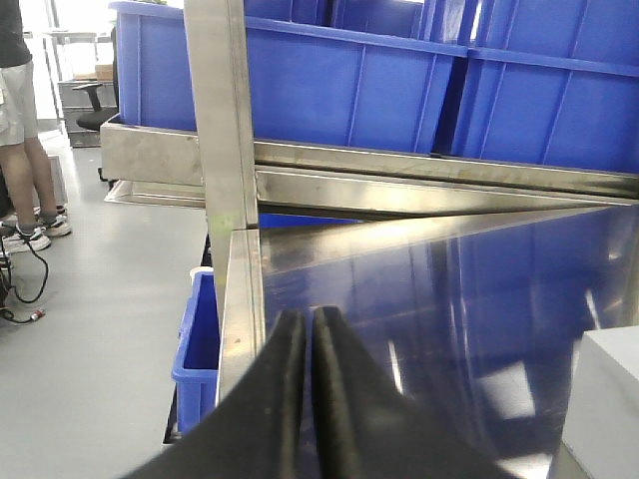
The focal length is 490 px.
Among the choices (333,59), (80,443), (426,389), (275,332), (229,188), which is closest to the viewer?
(275,332)

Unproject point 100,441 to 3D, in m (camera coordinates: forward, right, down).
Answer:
(1.307, -0.546, 0.590)

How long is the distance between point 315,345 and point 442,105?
74.6cm

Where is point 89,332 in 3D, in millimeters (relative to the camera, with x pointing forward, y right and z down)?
(1735, -764, 404)

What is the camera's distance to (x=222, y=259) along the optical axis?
25.34 inches

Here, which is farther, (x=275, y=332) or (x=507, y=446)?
(x=507, y=446)

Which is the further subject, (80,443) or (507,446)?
(80,443)

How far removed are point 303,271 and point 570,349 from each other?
251mm

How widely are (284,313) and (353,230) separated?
0.51 m

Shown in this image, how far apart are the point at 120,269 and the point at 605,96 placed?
194.2 centimetres

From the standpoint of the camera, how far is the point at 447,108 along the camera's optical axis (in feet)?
2.58

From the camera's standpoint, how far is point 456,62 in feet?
2.44

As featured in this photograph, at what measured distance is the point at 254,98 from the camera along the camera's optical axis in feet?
2.25

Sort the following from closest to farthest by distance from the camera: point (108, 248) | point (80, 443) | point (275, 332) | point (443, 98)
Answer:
point (275, 332), point (443, 98), point (80, 443), point (108, 248)

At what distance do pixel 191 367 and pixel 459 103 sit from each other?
65.7 cm

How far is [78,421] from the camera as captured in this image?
1361 mm

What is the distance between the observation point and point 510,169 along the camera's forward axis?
70.2 cm

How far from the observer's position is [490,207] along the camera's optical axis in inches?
26.84

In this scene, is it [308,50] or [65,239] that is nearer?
[308,50]

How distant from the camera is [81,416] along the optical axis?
1381 mm

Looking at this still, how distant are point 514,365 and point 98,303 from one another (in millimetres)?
1815

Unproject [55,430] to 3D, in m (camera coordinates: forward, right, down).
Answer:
(1.335, -0.679, 0.573)

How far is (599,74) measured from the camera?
2.322 ft
